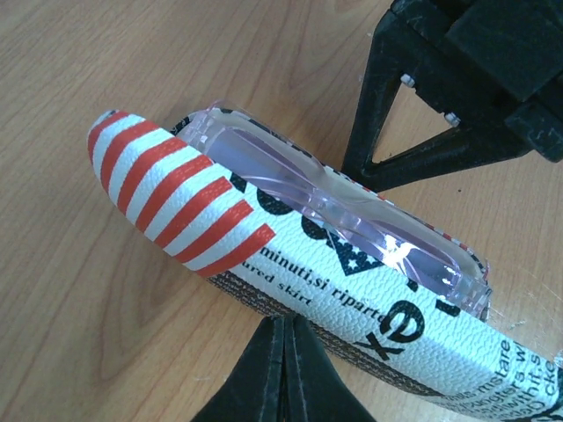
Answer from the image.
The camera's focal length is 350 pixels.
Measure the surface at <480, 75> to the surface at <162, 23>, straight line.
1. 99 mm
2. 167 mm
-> 2
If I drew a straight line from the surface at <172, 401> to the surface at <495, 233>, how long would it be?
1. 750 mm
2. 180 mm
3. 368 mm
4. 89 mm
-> 2
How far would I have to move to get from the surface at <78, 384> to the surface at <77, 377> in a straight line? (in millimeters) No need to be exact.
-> 3 mm
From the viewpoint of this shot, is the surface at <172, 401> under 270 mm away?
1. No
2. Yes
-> 2
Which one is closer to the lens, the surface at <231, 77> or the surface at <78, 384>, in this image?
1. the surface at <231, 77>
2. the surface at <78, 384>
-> 2
